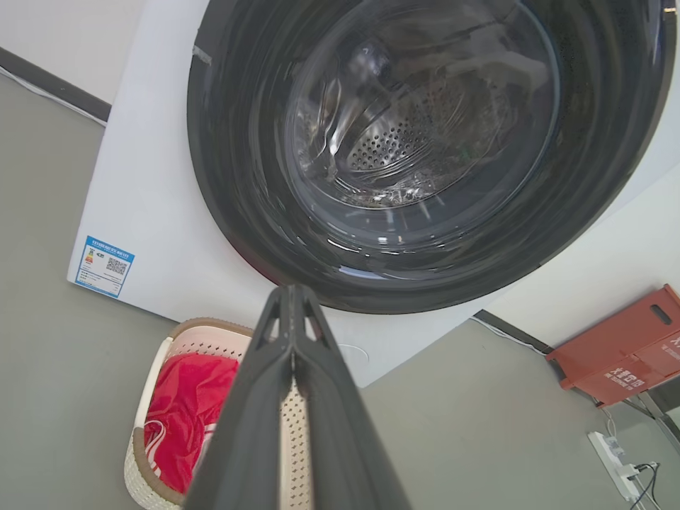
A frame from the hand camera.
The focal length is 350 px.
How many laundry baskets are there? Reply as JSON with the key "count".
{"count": 1}
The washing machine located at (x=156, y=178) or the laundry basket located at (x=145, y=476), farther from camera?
the washing machine
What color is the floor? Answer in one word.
Gray
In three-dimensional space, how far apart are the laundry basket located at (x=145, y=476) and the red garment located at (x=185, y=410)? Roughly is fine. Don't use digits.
five inches
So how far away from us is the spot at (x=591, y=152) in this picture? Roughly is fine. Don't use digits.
fifteen inches
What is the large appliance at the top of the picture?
It is a white front-loading washing machine with a round dark-rimmed door.
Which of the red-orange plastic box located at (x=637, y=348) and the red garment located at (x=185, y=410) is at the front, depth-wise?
the red garment
